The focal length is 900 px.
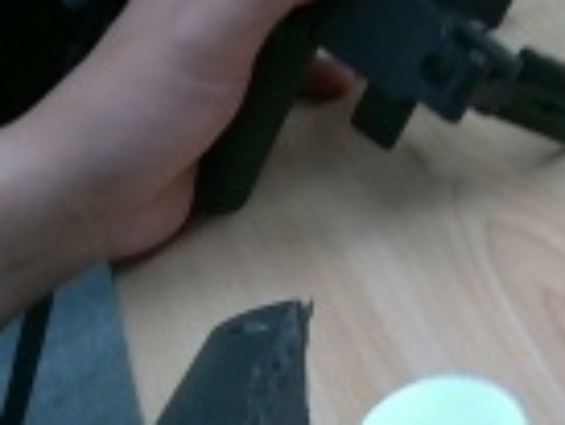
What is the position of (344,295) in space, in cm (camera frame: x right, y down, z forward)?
(2.1, 2.7, 29.0)

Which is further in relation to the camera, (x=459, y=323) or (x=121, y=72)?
(x=121, y=72)

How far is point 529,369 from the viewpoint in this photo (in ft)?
0.781

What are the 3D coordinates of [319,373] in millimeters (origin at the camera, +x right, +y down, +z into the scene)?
(12, 49, 269)

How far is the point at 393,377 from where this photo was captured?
255 millimetres

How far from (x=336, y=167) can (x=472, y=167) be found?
5.6 cm

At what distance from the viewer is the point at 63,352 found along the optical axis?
1.453m

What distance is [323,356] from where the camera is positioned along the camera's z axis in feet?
0.897

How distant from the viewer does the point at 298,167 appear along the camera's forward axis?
1.172 ft

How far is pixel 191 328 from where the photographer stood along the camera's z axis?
0.308 m

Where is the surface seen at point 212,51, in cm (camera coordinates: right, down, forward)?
(-1.9, -4.7, 27.7)

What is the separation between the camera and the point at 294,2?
0.881 feet

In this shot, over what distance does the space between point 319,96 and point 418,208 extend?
0.095 m

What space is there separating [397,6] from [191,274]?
124mm

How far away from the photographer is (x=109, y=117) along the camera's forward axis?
28.9cm

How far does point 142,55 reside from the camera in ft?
0.942

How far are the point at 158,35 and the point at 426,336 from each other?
4.75 inches

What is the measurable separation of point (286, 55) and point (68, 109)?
2.83 inches
